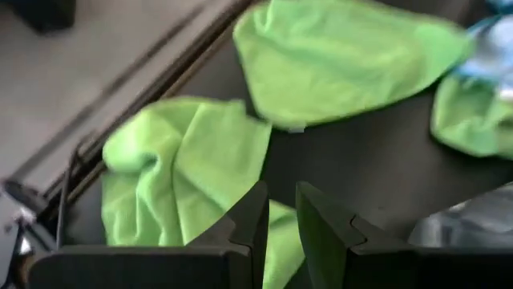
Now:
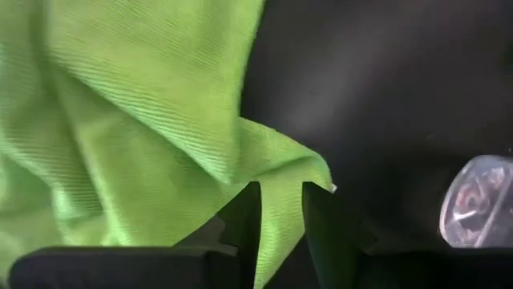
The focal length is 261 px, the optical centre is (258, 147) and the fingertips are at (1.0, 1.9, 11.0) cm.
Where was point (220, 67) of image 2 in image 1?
[247, 174]
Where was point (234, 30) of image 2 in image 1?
[254, 158]
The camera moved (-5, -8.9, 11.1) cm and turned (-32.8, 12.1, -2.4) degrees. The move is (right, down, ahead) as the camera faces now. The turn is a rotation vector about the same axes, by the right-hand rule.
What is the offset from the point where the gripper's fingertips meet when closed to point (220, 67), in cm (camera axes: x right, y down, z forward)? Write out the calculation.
In image 1: (247, 174)
Lens distortion: small
Corrected for the turn = (247, 174) rotated by (32.8, -12.1, 2.4) degrees = (186, 10)
Shift in y = 10 - 67 = -57 px
Pixels from centre = 10 - 147 = -137 px
Depth = (focal length × move down - pixels from centre × move ahead) / shift = (261 × (-8.9) - (-137) × 11.1) / (-57) = (-2322.9 - (-1520.7)) / (-57) = -802.2 / (-57) = 14.1 cm
Right of the camera = (x - centre x) × depth / focal length = (220 - 258) × 14.1 / 261 = -2.1 cm
Down from the camera = (y - centre y) × depth / focal length = (67 - 147) × 14.1 / 261 = -4.3 cm
From the fingertips = (right, down, depth) - fingertips = (-2.1, -4.3, 14.1) - (1.0, 1.9, 11.0) = (-3.1, -6.2, 3.1) cm
Between the fingers? no
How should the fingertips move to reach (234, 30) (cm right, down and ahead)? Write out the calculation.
In image 1: (254, 158)
Lens distortion: small
Corrected for the turn = (254, 158) rotated by (32.8, -12.1, 2.4) degrees = (194, -10)
Shift in x = 194 - 234 = -40 px
Pixels from centre = 194 - 258 = -64 px
Depth = (focal length × move right - pixels from centre × move ahead) / shift = (261 × (-5) - (-64) × 11.1) / (-40) = (-1305 - (-710.4)) / (-40) = -594.6 / (-40) = 14.9 cm
Right of the camera = (x - centre x) × depth / focal length = (234 - 258) × 14.9 / 261 = -1.4 cm
Down from the camera = (y - centre y) × depth / focal length = (30 - 147) × 14.9 / 261 = -6.7 cm
From the fingertips = (right, down, depth) - fingertips = (-1.4, -6.7, 14.9) - (1.0, 1.9, 11.0) = (-2.4, -8.6, 3.9) cm
Between the fingers? no
